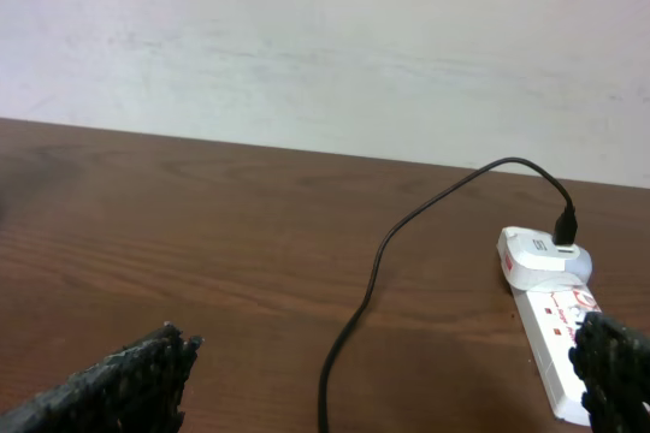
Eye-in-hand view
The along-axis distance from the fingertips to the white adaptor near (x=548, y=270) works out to 20.3 centimetres.
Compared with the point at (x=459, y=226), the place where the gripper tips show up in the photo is lower.
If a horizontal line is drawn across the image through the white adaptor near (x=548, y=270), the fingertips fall below it.
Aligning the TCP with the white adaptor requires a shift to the right.
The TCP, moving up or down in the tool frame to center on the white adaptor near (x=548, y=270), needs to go 10.4 centimetres down.
